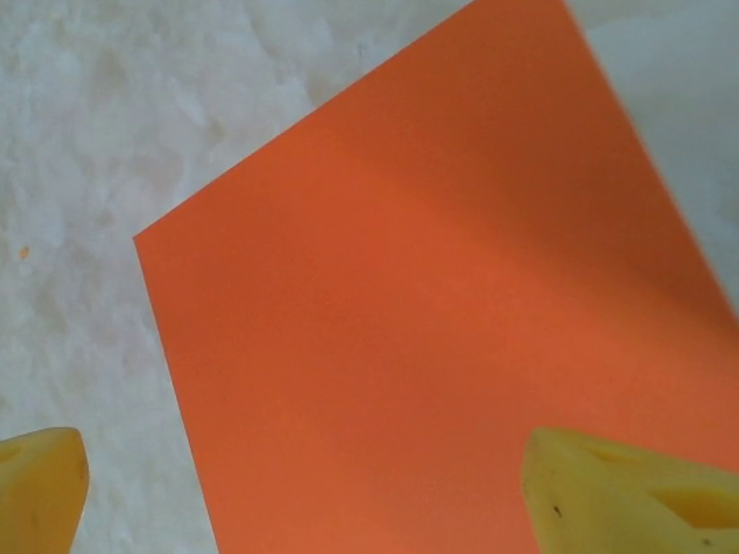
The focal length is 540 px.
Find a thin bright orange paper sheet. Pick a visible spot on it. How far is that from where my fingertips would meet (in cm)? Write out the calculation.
Where the fingertips would meet: pixel (306, 452), depth ≈ 9.3 cm
Thin bright orange paper sheet: pixel (455, 265), depth ≈ 16.0 cm
Forward = object depth - fingertip depth = 16.0 - 9.3 = 6.7 cm
Right of the fingertips ≈ 4.5 cm
Down from the fingertips ≈ -3.1 cm
Straight-line distance = sqrt(forward^2 + right^2 + down^2) = sqrt(6.7^2 + 4.5^2 + (-3.1)^2) = 8.6 cm
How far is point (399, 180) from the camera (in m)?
0.17
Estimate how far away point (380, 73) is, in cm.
17.5
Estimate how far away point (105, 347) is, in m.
0.26
